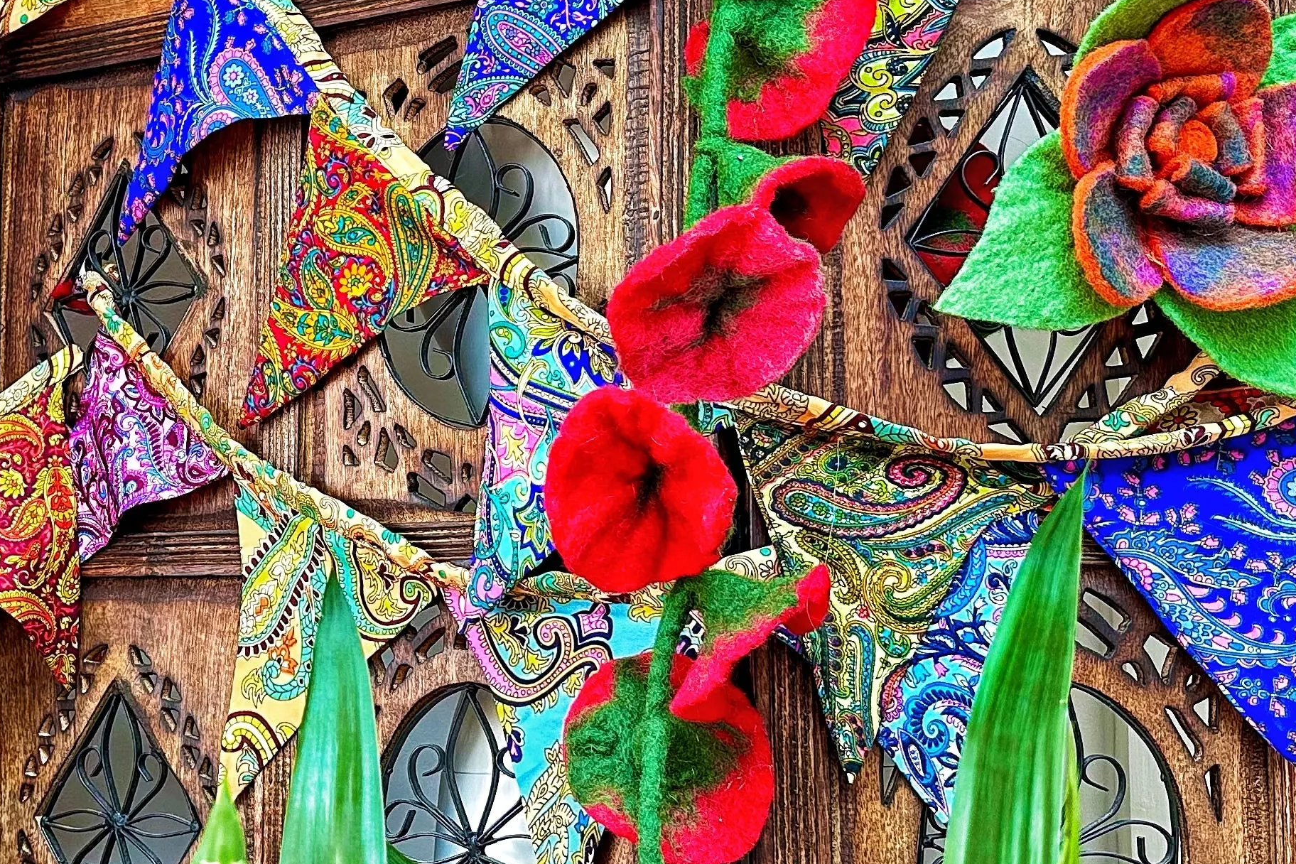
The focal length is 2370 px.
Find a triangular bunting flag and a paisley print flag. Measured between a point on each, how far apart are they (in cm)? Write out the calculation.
Triangular bunting flag: pixel (873, 548), depth ≈ 105.3 cm
Paisley print flag: pixel (1231, 560), depth ≈ 103.0 cm
Offset in the image plane ≈ 15.0 cm
Depth offset = 105.3 − 103.0 = 2.3 cm
Distance = √(offset in the image plane² + depth offset²) = √(15.0² + 2.3²) = 15.2 cm
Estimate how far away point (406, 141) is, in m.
1.166
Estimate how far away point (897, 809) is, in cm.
105.5
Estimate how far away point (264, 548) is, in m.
1.185
